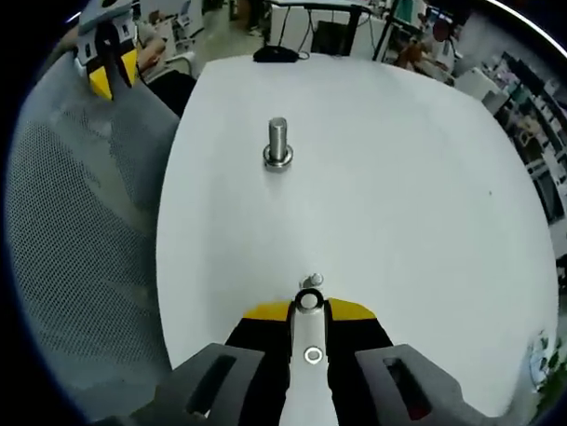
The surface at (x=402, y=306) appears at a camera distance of 0.18 metres.
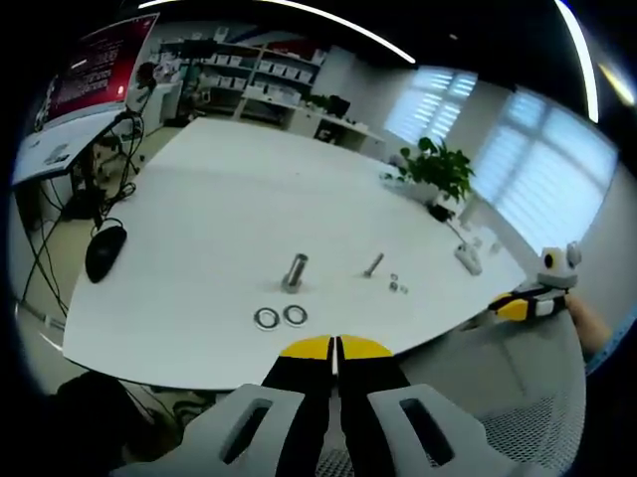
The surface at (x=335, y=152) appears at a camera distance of 1.12 metres.
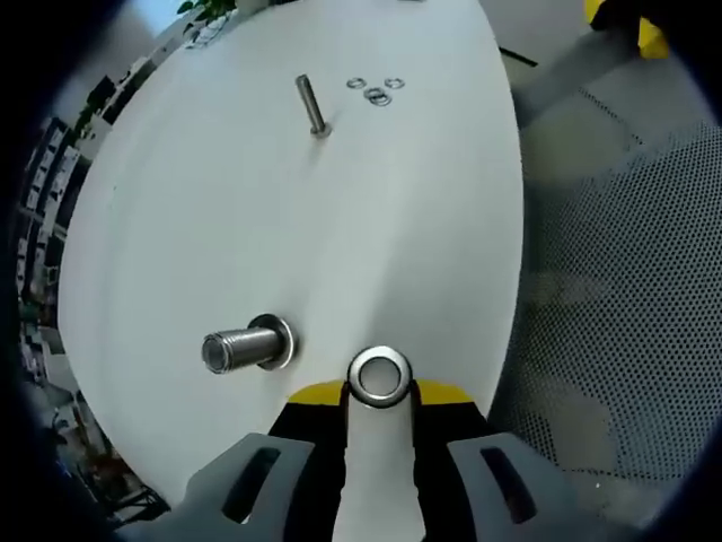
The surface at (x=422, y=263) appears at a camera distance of 0.16 metres.
